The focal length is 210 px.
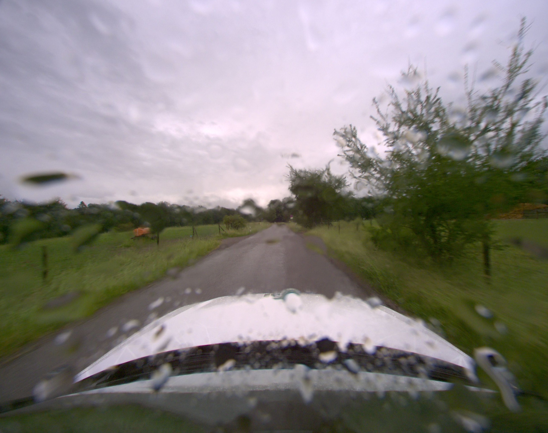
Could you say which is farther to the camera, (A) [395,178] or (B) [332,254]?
(B) [332,254]

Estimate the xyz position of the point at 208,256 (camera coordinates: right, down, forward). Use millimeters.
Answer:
(-2982, 1752, 8866)

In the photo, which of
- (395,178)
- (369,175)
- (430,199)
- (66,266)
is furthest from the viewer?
(66,266)

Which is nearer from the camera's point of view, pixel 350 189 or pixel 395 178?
pixel 395 178

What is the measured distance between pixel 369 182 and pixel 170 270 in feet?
24.1

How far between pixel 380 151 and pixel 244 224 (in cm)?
2309

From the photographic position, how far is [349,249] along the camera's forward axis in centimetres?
776

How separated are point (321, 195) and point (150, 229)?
18196 millimetres

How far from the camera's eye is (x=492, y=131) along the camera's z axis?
349 cm

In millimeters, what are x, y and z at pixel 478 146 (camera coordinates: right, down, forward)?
(3602, -1220, 3686)

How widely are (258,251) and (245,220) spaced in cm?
1945

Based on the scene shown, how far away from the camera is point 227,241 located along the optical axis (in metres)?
16.8

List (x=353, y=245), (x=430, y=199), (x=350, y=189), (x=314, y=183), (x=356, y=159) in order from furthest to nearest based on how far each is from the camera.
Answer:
1. (x=350, y=189)
2. (x=314, y=183)
3. (x=353, y=245)
4. (x=356, y=159)
5. (x=430, y=199)

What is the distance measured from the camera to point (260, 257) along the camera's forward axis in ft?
25.7

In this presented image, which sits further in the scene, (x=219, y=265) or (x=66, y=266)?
(x=66, y=266)

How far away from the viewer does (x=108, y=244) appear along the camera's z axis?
21.0m

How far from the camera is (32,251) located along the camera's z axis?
17.0m

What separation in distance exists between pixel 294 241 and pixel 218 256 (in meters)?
5.56

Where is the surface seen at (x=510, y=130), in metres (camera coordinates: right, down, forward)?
(3.97, -1.43, 3.50)

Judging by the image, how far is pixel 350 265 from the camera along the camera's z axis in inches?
252

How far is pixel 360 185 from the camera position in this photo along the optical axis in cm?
739

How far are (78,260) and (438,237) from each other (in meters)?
16.3

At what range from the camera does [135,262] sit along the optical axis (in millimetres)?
7448
